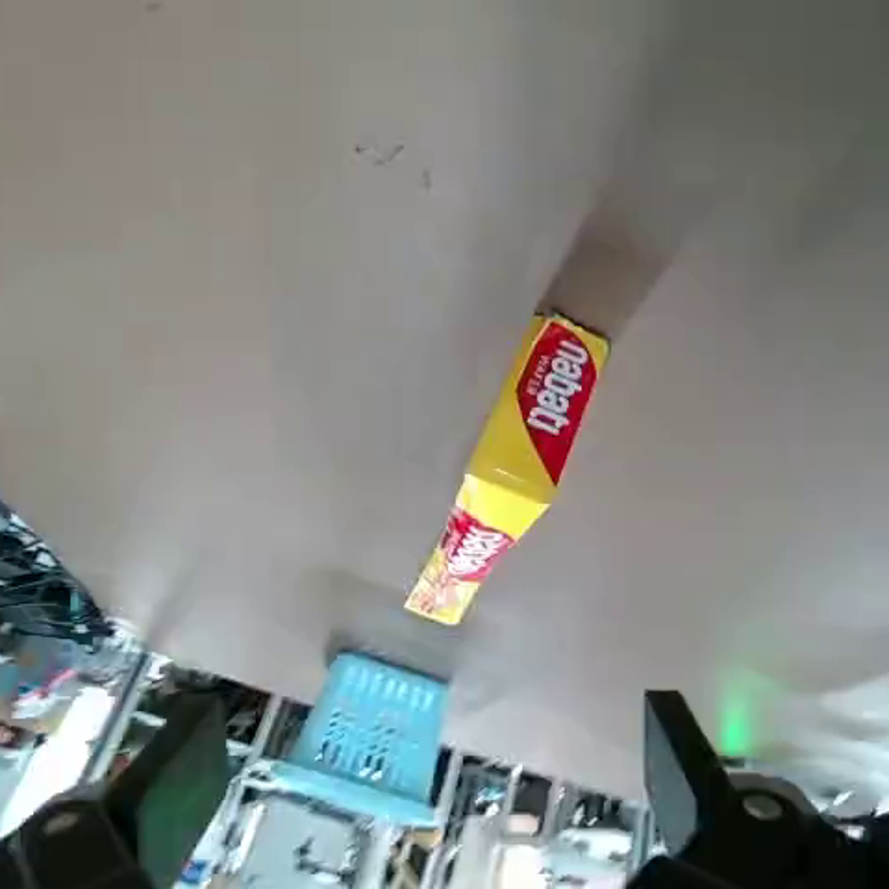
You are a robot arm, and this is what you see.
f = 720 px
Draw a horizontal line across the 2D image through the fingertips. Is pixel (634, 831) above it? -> No.
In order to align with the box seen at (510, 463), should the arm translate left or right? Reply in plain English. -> The box seen at (510, 463)? right.
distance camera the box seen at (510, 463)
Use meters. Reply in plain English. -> The depth is 0.284m.
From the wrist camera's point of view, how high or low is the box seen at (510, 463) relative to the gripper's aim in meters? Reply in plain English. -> The box seen at (510, 463) is 0.033m up.
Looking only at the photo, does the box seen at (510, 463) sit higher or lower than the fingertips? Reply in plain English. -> The box seen at (510, 463) is higher in the photo.
